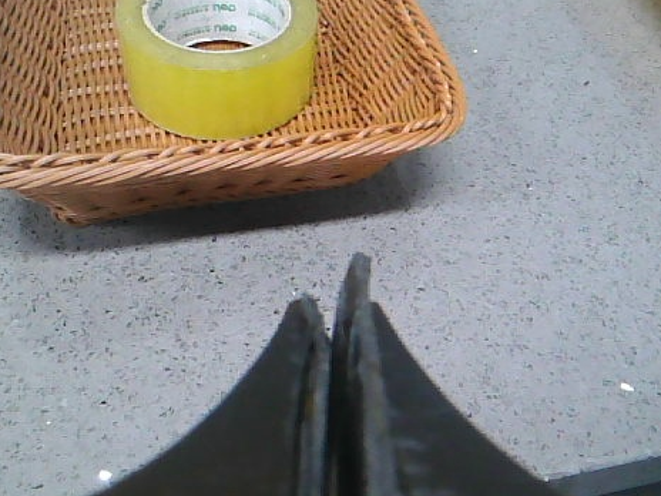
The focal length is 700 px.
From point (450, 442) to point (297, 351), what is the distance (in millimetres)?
29

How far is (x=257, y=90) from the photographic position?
364mm

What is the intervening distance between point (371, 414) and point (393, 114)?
31.8 centimetres

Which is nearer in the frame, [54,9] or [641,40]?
[54,9]

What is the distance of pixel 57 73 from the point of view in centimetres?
41.8

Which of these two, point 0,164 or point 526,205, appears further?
point 526,205

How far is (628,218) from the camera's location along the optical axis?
388 mm

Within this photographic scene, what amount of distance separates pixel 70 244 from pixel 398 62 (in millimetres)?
202

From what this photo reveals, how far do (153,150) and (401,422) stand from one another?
0.812 feet

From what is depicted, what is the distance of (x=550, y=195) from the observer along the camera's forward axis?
0.396m

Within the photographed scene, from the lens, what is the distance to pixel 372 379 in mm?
90

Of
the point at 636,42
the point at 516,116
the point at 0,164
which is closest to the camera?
the point at 0,164

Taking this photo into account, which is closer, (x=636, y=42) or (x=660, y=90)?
(x=660, y=90)

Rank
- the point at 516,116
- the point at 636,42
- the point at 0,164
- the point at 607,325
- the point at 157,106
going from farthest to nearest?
the point at 636,42
the point at 516,116
the point at 157,106
the point at 607,325
the point at 0,164

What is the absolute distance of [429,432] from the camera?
0.079m

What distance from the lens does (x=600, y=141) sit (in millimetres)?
428

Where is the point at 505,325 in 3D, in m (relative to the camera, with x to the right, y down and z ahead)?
(0.084, 0.037, 0.339)

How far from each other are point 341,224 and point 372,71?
101mm

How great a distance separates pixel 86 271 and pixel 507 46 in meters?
0.324

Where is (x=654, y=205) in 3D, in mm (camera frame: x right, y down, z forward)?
(184, -24, 396)

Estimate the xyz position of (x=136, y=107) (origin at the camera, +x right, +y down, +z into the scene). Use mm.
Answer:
(-110, -80, 394)

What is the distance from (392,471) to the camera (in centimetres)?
7.1

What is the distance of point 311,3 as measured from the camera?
0.388 m
